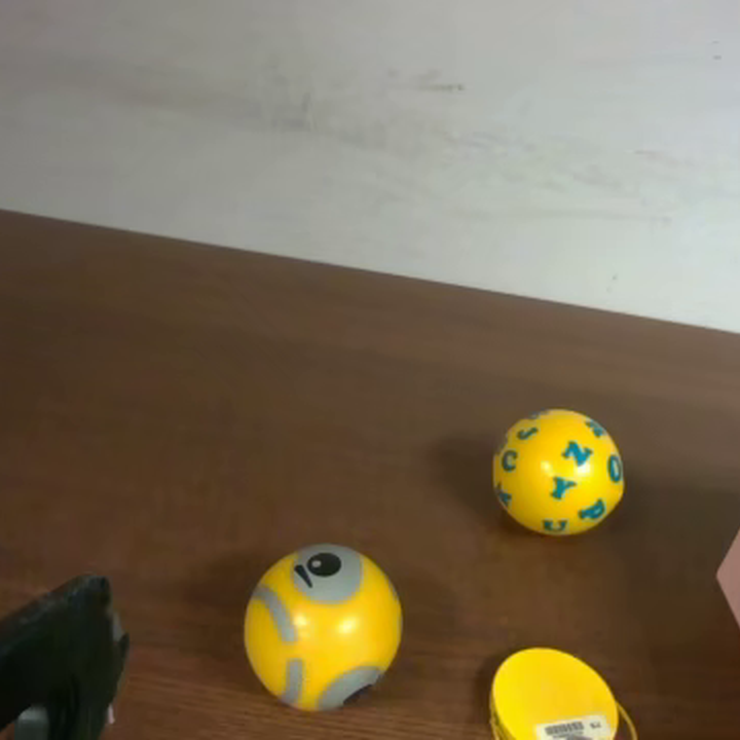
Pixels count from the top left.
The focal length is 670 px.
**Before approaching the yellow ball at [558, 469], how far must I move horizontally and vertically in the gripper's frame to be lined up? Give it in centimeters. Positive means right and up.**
[5.4, -11.0]

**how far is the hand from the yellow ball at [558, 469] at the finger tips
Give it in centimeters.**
23.0

